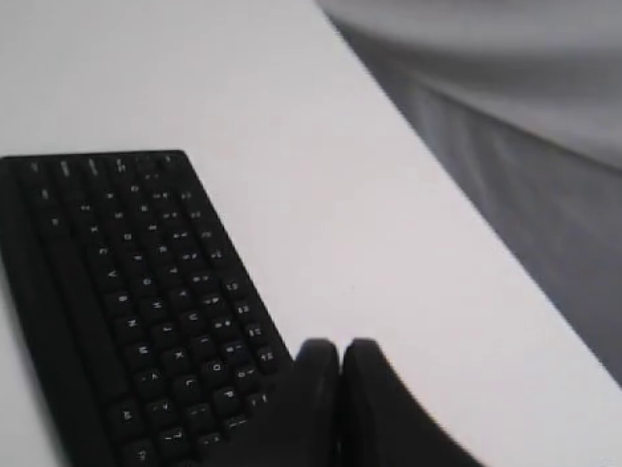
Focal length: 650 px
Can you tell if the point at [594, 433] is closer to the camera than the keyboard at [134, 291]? nope
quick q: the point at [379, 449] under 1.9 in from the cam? nope
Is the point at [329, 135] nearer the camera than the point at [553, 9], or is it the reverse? point at [329, 135]
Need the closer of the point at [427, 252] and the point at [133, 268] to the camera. point at [133, 268]
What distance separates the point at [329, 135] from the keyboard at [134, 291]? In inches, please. 12.5
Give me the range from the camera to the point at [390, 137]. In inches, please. 28.5
